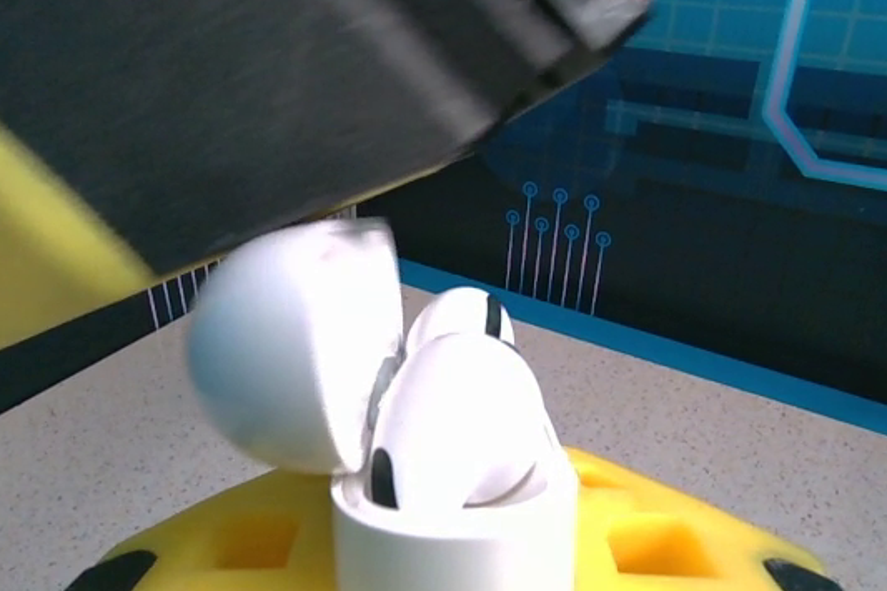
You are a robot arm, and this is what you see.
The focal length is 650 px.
> Jaw opening for the white earbud @ [460, 432]? In millimeters, please.
16 mm
> Compute the depth of the white charging case @ [298, 318] in camera coordinates. In millimeters, please.
54 mm
